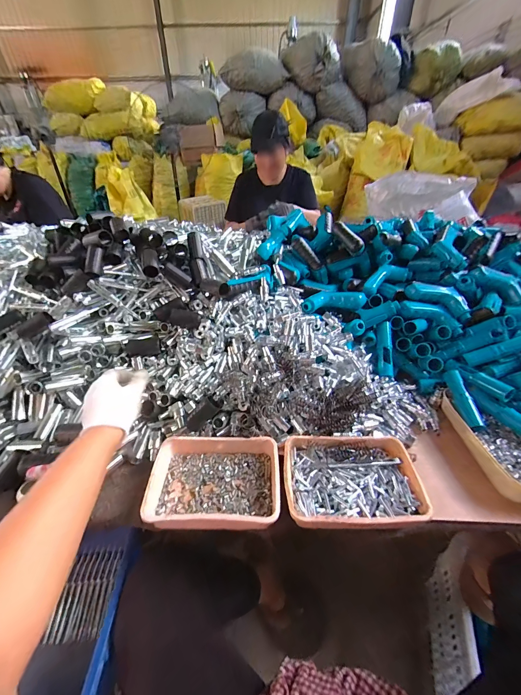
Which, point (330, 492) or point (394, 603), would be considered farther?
point (394, 603)

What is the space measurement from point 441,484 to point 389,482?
0.376ft

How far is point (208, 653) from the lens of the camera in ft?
1.52

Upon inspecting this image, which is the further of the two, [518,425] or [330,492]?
[518,425]

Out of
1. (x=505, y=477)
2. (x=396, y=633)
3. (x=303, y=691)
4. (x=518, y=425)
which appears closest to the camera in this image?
(x=303, y=691)

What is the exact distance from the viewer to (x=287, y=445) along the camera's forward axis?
49.5 centimetres

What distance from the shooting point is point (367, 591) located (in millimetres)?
855

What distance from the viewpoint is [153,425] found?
0.56 m

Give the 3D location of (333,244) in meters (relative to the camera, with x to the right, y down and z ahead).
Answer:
(0.192, -0.269, 0.748)

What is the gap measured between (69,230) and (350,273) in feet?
2.27

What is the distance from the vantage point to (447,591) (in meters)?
0.67

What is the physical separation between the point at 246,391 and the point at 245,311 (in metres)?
0.17

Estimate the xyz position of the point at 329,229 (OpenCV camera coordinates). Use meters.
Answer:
(0.185, -0.315, 0.763)

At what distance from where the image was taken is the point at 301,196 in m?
1.47

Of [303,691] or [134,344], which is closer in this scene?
[303,691]

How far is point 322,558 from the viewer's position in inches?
35.90

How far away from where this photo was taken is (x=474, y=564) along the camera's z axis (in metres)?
0.58

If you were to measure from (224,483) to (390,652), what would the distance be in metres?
0.79

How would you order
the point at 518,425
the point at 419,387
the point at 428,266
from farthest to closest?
the point at 428,266
the point at 419,387
the point at 518,425

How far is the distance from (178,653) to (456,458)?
57.0cm

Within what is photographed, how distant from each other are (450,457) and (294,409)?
31.0 centimetres

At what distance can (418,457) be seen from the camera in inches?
20.41

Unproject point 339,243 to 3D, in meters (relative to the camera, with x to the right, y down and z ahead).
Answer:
(0.204, -0.267, 0.738)
